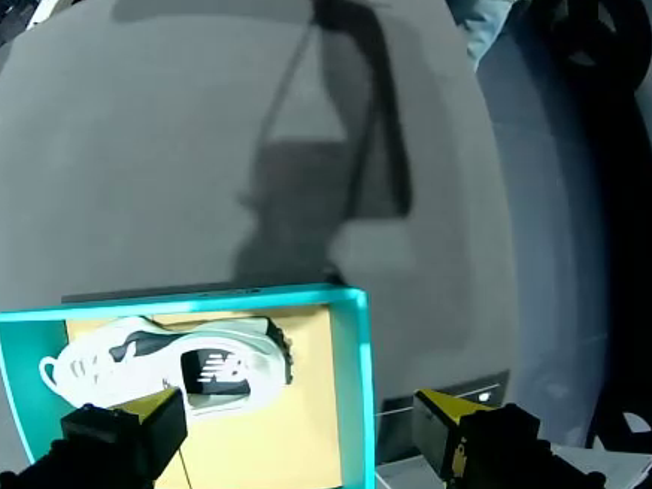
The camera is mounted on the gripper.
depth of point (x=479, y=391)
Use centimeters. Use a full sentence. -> The estimated depth of point (x=479, y=391) from the camera is 38.9cm.
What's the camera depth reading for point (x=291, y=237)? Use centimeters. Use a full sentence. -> The range from the camera to point (x=291, y=237) is 36.9cm.
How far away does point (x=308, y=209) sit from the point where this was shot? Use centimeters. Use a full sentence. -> The distance between the lens and point (x=308, y=209) is 37.5cm.
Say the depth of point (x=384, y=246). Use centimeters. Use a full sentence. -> Point (x=384, y=246) sits 38.4cm from the camera.
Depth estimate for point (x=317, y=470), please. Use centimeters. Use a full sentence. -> The camera is separated from point (x=317, y=470) by 33.7cm.
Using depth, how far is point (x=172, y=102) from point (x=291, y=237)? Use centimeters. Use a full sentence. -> A straight line from point (x=172, y=102) to point (x=291, y=237) would be 25.3cm long.
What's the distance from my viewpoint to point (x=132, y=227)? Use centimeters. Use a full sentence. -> The z-distance from the camera to point (x=132, y=227) is 34.1cm.
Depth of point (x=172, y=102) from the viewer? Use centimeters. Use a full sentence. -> The distance between the lens and point (x=172, y=102) is 36.4cm.
